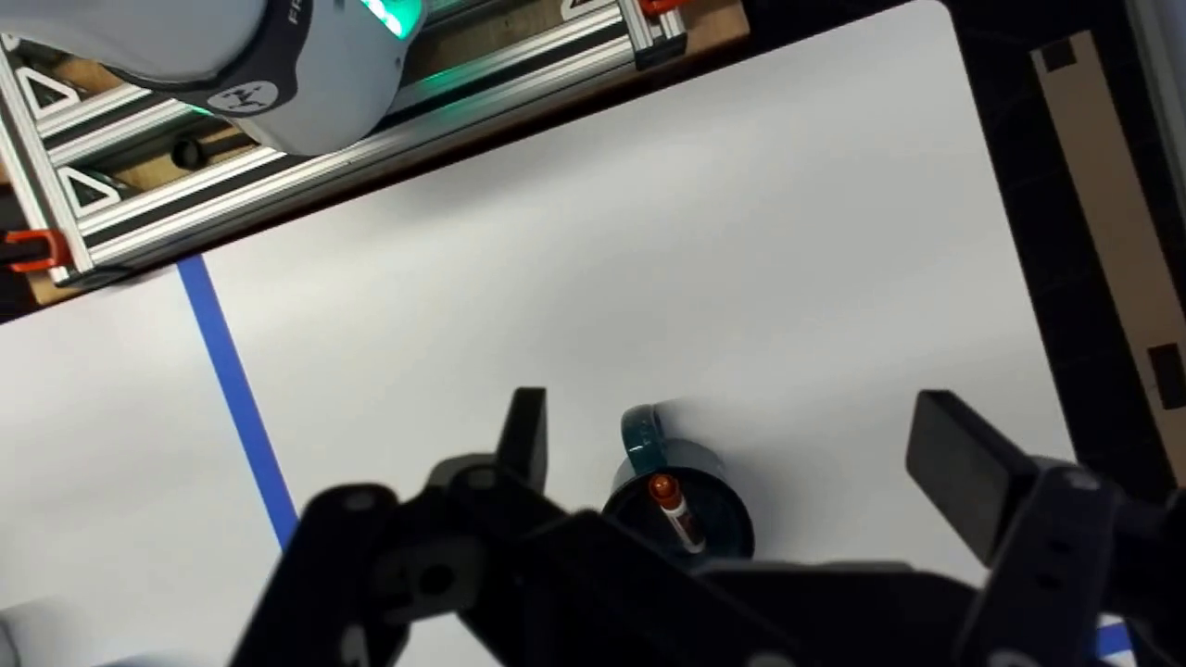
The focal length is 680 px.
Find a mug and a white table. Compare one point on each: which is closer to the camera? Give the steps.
Mug: at (645, 444), depth ≈ 45.9 cm
White table: at (695, 259), depth ≈ 51.9 cm
Compare the depths: 45.9 < 51.9
Closer to the camera: mug
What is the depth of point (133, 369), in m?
0.567
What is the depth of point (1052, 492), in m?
0.110
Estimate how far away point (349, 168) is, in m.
0.497
